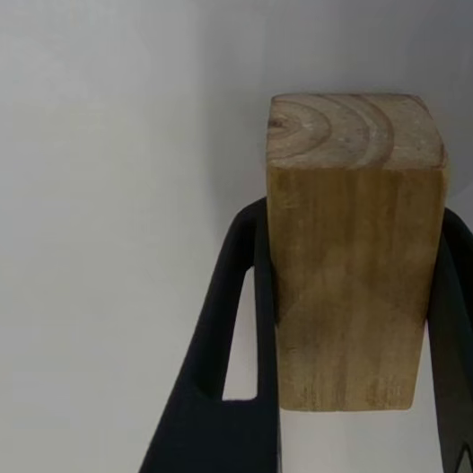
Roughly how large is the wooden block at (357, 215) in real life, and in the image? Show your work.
Real size ≈ 6.5 cm
Edge pixels: (357, 94), (357, 411)
Size in pixels = 411 - 94 = 317 px
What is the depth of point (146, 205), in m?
0.135
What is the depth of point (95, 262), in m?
0.146
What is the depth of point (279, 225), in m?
0.098
